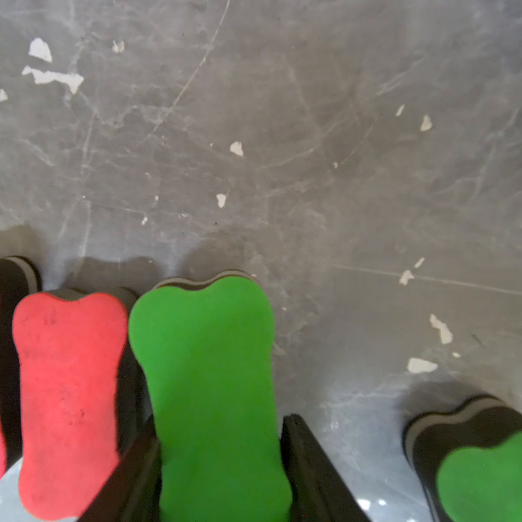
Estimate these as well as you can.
What is the vertical displacement of the green eraser at column 212, row 383 from the gripper axis in the end effector's frame?

2.6 centimetres up.

